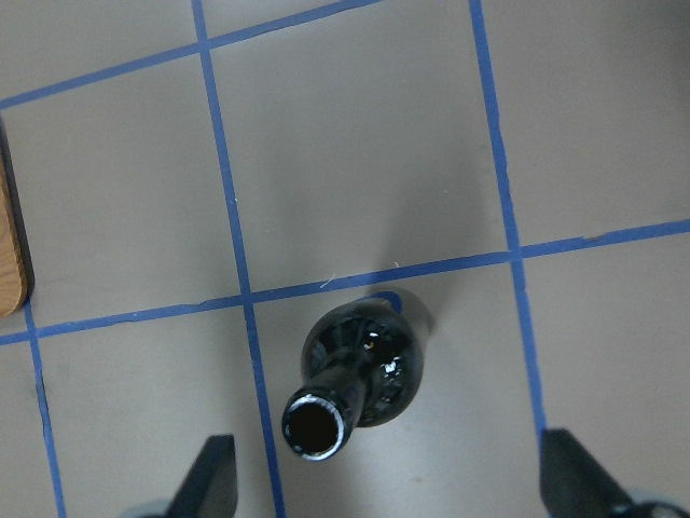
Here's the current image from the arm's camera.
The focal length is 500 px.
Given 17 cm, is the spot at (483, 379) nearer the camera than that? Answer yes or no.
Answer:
No.
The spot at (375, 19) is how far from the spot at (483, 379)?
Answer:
Approx. 32.2 cm.
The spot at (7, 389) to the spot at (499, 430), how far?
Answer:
Approx. 50.1 cm.
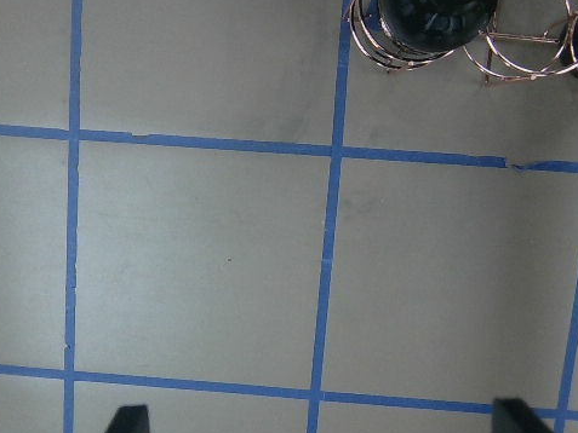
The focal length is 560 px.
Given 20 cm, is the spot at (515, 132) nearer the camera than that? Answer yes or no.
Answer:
No.
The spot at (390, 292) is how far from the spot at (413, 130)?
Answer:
Approx. 15.3 cm.
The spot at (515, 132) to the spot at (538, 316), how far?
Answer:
Approx. 17.5 cm.
